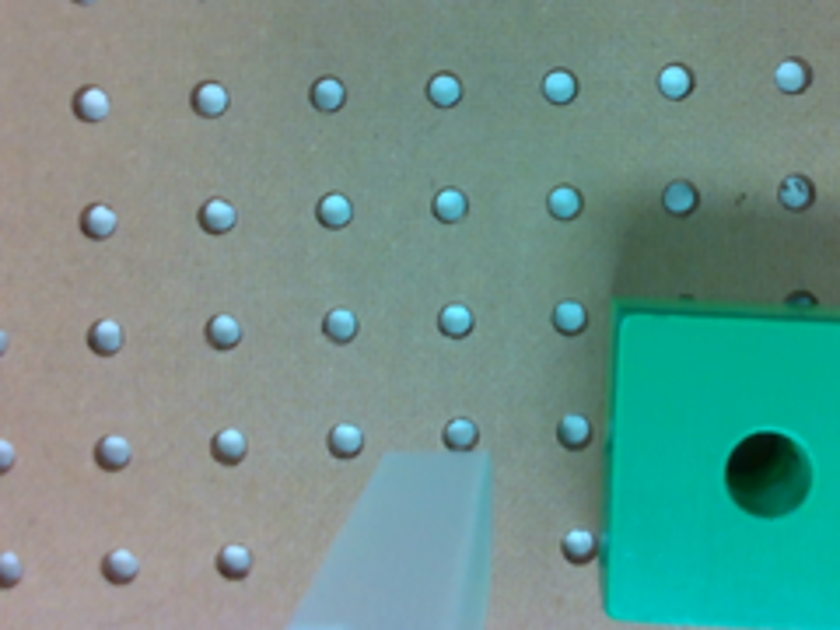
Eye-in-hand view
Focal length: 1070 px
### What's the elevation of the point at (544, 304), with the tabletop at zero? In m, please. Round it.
0.00 m

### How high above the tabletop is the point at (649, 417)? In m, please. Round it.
0.03 m

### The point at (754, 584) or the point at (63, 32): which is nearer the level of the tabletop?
the point at (63, 32)

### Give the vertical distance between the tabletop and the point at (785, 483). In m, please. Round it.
0.02 m

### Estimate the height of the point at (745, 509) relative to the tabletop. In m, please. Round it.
0.03 m

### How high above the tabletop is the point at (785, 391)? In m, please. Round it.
0.03 m

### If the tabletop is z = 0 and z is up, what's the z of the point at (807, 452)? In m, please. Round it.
0.03 m

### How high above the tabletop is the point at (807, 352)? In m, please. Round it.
0.03 m

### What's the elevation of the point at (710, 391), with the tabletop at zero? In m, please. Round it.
0.03 m

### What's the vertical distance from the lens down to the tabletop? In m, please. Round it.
0.23 m

